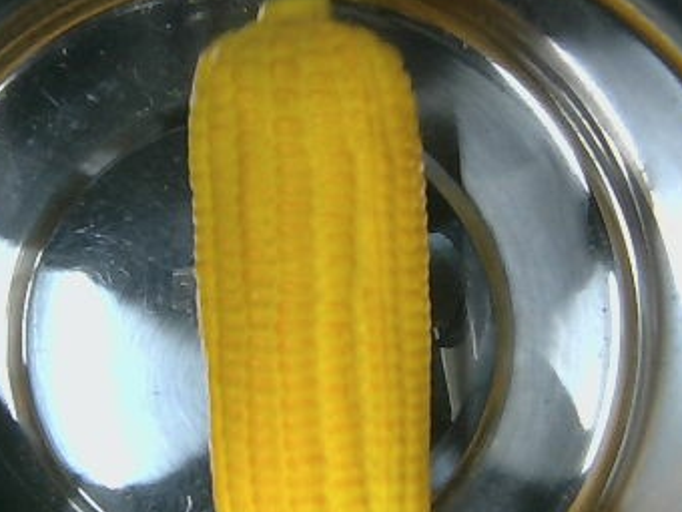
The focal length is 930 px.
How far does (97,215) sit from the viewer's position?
240 millimetres

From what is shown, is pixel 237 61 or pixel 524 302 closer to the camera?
pixel 237 61

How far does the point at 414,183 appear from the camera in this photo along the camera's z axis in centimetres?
19.8

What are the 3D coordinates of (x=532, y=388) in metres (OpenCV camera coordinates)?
(0.050, 0.035, 0.249)

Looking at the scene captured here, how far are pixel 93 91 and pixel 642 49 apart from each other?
12.8 cm

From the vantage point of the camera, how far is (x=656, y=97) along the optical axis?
7.51 inches

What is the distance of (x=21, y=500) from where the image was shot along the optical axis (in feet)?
0.796

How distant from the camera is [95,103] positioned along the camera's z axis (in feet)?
0.752

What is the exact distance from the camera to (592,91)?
20.5cm

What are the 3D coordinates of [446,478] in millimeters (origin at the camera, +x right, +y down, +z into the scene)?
(28, 60, 256)

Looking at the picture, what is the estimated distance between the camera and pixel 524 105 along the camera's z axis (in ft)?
0.748

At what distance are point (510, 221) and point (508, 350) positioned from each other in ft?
0.114

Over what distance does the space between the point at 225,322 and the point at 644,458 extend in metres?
0.105

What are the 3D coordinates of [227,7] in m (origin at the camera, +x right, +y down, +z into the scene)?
(-0.027, -0.060, 0.223)

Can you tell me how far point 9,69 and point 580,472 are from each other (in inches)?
6.79

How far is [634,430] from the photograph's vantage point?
230mm

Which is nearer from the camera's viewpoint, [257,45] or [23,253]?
[257,45]

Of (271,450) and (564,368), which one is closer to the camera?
(271,450)

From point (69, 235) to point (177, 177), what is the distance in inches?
1.28

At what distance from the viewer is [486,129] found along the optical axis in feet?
0.772

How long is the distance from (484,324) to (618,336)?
3.4 cm
